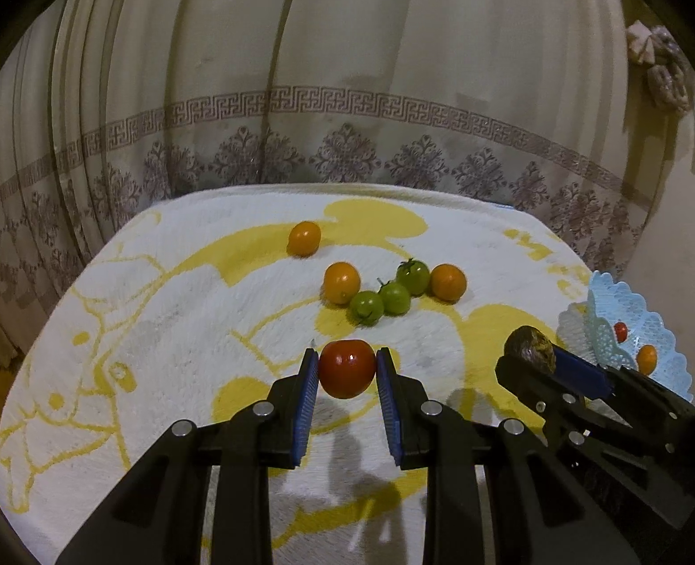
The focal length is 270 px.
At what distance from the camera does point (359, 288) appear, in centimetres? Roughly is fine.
27 centimetres
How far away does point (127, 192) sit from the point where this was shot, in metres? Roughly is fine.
0.35 metres
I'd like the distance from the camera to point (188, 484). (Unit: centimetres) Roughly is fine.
5 centimetres
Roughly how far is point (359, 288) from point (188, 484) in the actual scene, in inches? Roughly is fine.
9 inches
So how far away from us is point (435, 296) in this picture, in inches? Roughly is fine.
11 inches
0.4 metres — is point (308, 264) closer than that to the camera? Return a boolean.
true
